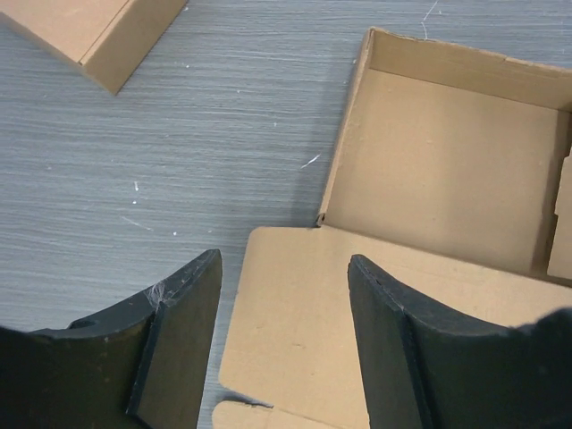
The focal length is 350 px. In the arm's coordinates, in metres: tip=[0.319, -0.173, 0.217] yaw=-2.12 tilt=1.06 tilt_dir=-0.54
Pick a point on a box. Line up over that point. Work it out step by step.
Box: at (453, 142)
Going straight down, the gripper lands at: (285, 267)
Gap right in the picture ≈ 0.172 m
Gap up in the picture ≈ 0.130 m
Picture right, in the arm's axes = (cos(yaw), sin(yaw)) = (cos(-2.12), sin(-2.12)) = (-0.522, -0.853)
Picture up, in the arm's axes = (-sin(yaw), cos(yaw)) = (0.853, -0.522)
Move = gap right * picture right + gap up * picture up = 0.172 * (-0.522, -0.853) + 0.130 * (0.853, -0.522) = (0.021, -0.215) m
New position = tip + move = (0.319, -0.173) + (0.021, -0.215) = (0.340, -0.388) m
Length of the move = sqrt(0.021^2 + (-0.215)^2) = 0.216 m
Lined up before moving (within 0.02 m)? 0.216 >= 0.02, so no
